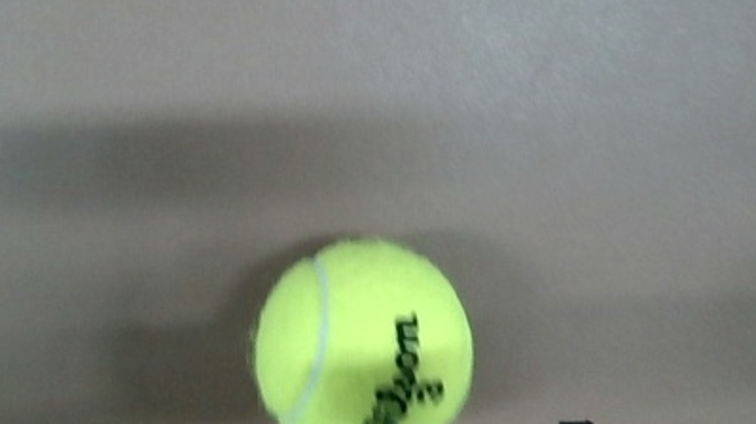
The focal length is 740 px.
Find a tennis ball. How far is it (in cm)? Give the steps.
Location: (362, 360)
Edge pixels: (254, 353), (472, 353)
Size in the image = 472 - 254 = 218 px
Real size ~ 6.2 cm
Distance from the camera = focal length * real size / size in the image = 740 * 6.2 / 218 = 21.0 cm
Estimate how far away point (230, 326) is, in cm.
25.9
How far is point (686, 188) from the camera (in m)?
0.258
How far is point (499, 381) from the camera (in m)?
0.264
